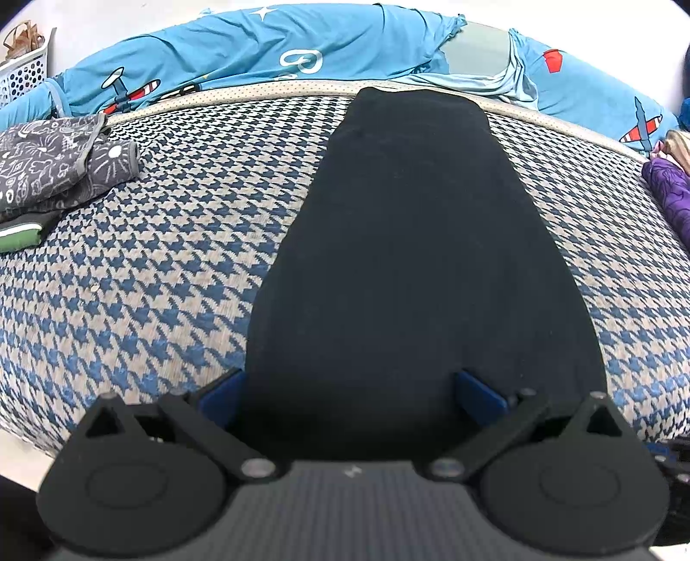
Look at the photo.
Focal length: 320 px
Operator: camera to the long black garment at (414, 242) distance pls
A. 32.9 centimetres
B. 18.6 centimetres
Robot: B
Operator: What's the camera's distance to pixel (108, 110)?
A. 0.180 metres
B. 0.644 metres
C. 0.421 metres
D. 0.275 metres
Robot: C
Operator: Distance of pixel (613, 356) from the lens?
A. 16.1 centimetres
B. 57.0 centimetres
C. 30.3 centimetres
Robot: A
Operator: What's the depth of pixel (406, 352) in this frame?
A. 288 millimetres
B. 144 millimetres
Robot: B
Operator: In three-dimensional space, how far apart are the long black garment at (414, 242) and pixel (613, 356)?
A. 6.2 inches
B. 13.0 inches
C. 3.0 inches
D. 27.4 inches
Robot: A
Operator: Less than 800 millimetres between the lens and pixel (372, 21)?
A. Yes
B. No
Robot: A
